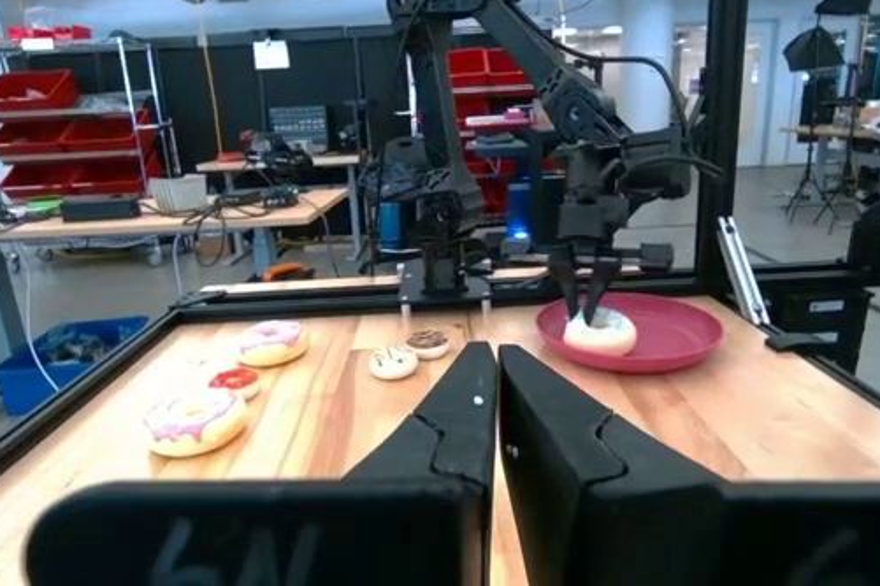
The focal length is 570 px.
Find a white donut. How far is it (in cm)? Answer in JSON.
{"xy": [608, 337], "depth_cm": 56.7}
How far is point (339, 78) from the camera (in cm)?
389.7
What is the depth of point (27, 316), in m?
2.739
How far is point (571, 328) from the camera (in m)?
0.581
